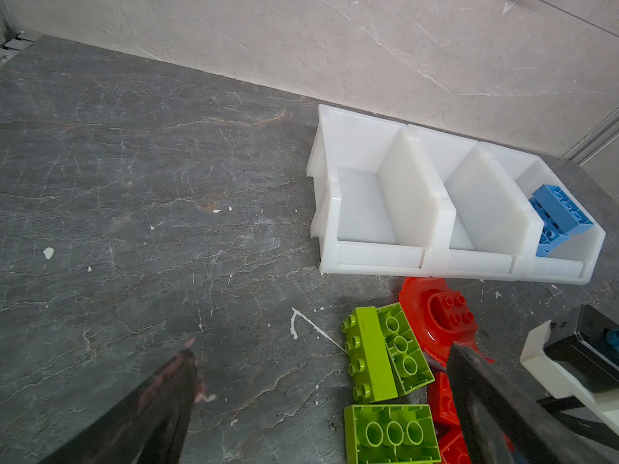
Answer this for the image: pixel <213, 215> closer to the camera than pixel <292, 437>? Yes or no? No.
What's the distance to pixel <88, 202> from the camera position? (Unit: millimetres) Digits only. 255
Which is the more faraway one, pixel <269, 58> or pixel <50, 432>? pixel <269, 58>
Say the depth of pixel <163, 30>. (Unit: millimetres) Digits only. 414
